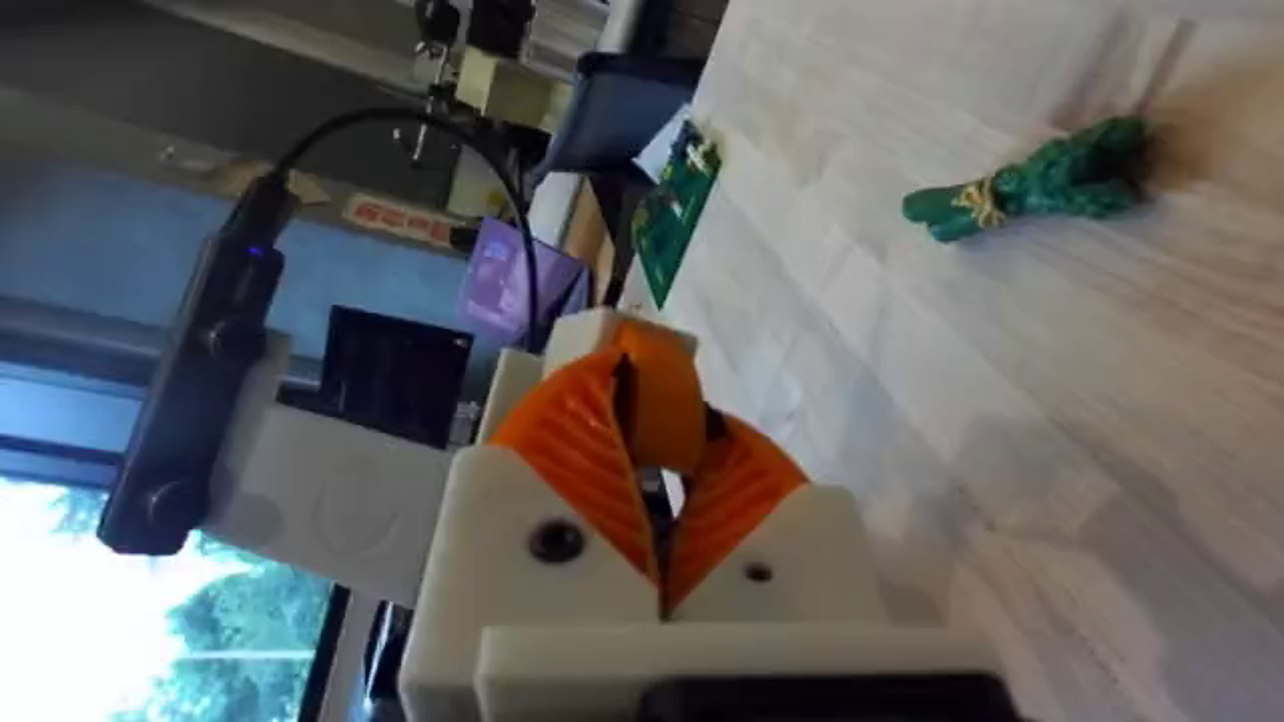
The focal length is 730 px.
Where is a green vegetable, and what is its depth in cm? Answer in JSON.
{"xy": [1034, 181], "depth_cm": 26.7}
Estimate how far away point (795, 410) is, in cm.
44.0
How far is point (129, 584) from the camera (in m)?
3.552
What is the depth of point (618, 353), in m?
0.189
